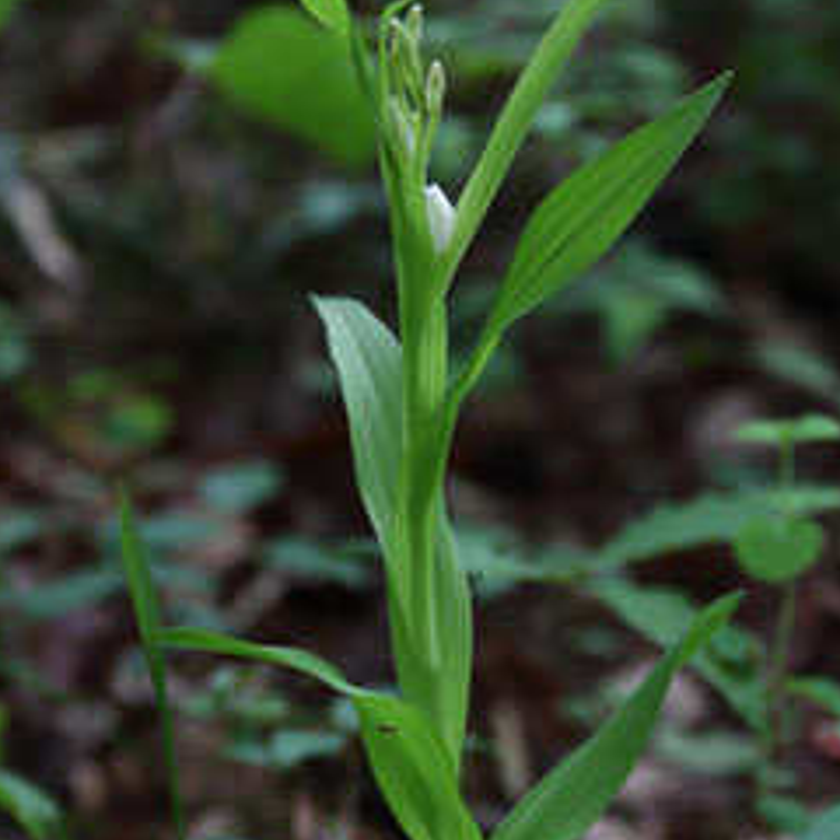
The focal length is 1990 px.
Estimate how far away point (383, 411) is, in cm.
49.4
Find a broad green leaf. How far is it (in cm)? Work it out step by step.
Pixel: (379, 484)
Opposite edges: (344, 299), (456, 754)
Apparent size = sqrt((456 - 344)**2 + (754 - 299)**2) = 469 px
Actual size ~ 11.6 cm
Depth = focal length * actual size / apparent size = 1990 * 11.6 / 469 = 49.2 cm
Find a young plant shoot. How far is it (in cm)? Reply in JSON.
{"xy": [421, 449], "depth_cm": 46.1}
